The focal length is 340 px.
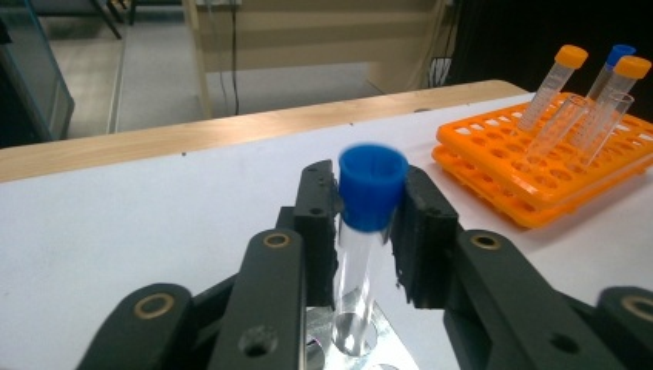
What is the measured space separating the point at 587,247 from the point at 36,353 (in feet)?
1.306

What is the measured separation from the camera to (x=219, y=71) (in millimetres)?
1463

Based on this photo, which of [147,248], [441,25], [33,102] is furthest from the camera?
[441,25]

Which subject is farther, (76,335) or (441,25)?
(441,25)

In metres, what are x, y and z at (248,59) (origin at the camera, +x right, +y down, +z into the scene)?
(-0.343, -0.555, 1.476)

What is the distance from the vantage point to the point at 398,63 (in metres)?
1.901

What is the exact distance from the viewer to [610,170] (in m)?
0.293

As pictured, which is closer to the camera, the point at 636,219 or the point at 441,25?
the point at 636,219

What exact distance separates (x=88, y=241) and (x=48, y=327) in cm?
6.8

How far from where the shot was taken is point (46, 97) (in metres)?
1.308

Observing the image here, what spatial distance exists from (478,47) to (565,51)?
123.2 cm

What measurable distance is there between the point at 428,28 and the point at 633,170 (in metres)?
1.592

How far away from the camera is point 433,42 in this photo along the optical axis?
1.718m

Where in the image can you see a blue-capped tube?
(367,216)

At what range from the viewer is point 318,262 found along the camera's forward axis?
0.082 metres

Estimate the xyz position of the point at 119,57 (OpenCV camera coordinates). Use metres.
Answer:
(-1.540, -0.947, 2.469)

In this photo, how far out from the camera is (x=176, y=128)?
0.423 meters

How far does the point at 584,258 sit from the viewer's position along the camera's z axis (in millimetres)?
271
